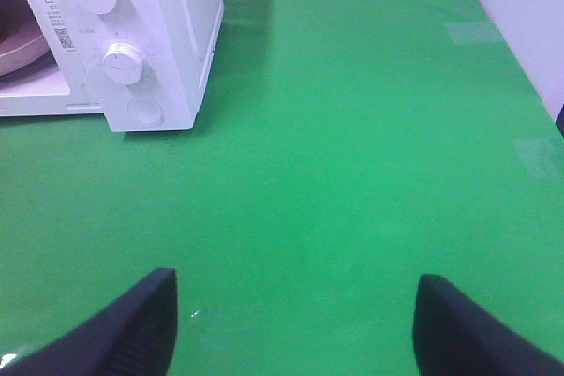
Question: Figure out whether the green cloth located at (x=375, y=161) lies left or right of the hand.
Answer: Right.

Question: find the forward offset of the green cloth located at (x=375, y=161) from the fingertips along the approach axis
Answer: 0.367 m.

